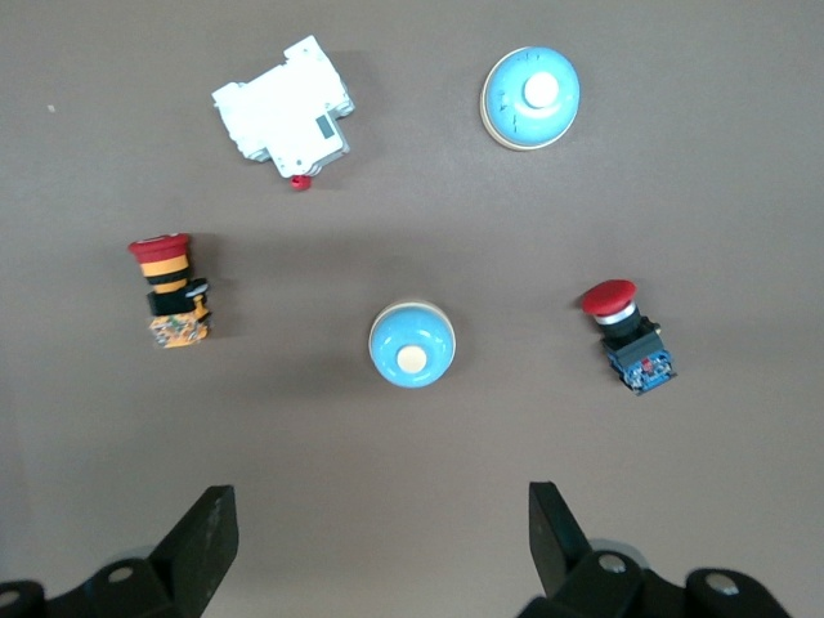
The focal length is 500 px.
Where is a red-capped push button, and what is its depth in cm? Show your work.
Location: (610, 296)
Edge pixels: (582, 304), (635, 291)
Size in the image = √((635 - 582)² + (304 - 291)²) = 55 px
Actual size ≈ 3.6 cm
Distance from the camera = focal length × actual size / size in the image = 500 × 3.6 / 55 = 32.7 cm
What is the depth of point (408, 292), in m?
0.369
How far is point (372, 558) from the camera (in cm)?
42.0
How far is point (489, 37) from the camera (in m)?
0.329
